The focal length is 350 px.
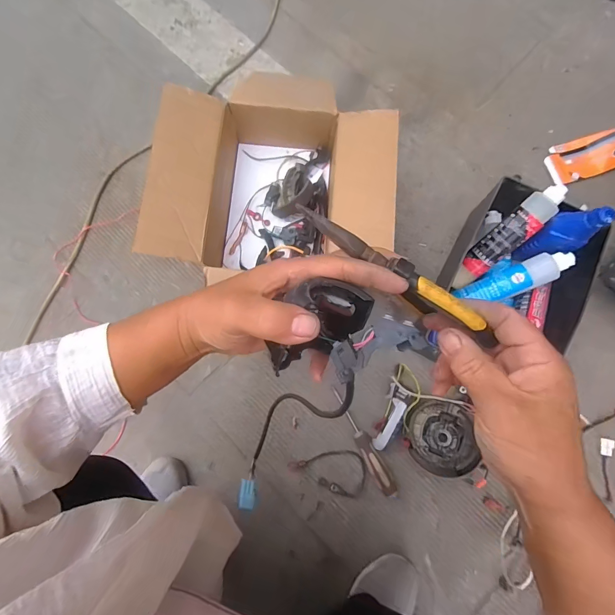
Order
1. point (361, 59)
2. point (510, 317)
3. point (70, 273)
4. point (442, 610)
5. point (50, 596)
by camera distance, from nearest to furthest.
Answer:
point (50, 596) < point (510, 317) < point (442, 610) < point (70, 273) < point (361, 59)

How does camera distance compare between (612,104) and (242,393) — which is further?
(612,104)

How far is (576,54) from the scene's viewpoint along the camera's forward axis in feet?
2.613

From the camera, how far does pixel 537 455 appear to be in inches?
8.12

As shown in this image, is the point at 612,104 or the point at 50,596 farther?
the point at 612,104

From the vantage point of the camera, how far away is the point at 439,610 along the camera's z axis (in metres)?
0.596

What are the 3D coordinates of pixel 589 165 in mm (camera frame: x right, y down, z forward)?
(599, -302, 739)

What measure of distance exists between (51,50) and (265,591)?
4.121 feet

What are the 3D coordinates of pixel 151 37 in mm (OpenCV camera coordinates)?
(-372, -642, 806)

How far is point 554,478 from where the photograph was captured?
0.205 m

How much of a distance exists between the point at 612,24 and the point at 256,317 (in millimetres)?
1170

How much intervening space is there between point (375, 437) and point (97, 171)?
2.565ft

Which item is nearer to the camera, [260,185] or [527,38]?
[260,185]

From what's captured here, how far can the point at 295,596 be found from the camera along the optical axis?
596 millimetres

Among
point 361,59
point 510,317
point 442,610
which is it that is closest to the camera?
point 510,317

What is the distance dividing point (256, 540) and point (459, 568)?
352 mm

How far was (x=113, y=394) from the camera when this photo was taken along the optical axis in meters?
0.251

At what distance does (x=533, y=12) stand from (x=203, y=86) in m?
0.809

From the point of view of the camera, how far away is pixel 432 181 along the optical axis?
0.740 meters

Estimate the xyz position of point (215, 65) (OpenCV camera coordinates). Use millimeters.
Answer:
(-214, -565, 794)

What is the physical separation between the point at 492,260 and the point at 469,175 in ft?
0.743

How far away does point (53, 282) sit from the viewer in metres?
0.695

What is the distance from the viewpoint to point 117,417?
26.5 centimetres
